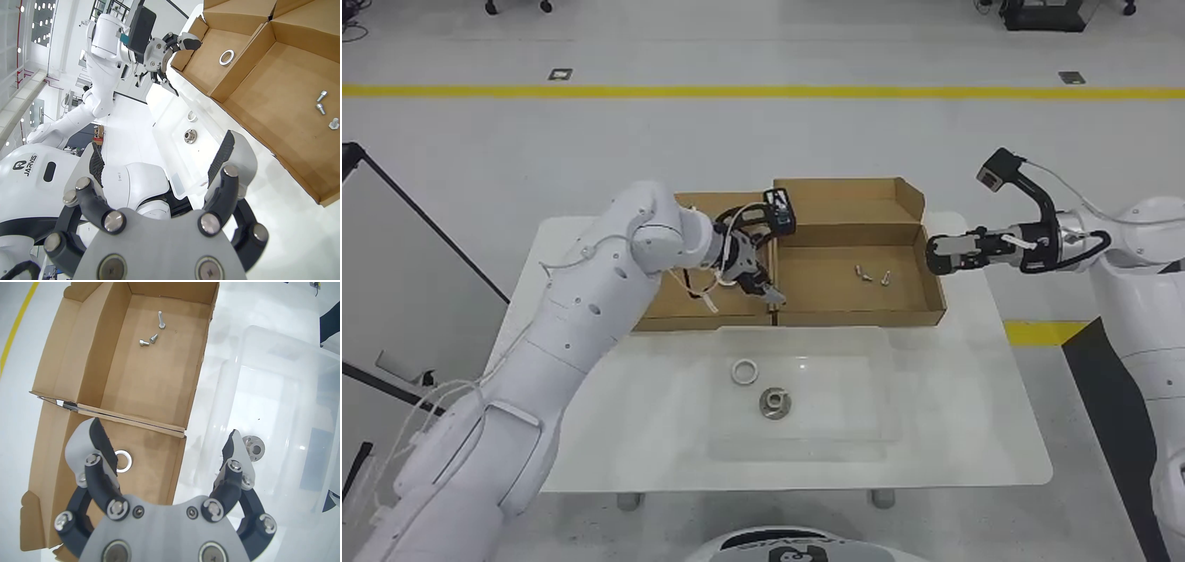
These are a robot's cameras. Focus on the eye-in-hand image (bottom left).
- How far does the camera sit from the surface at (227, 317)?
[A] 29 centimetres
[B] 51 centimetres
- A
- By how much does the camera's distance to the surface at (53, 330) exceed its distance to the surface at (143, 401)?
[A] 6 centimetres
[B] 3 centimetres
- A
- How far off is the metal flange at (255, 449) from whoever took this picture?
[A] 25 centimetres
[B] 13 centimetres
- A
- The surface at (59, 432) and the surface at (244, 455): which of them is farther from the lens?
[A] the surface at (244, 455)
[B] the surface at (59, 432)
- B
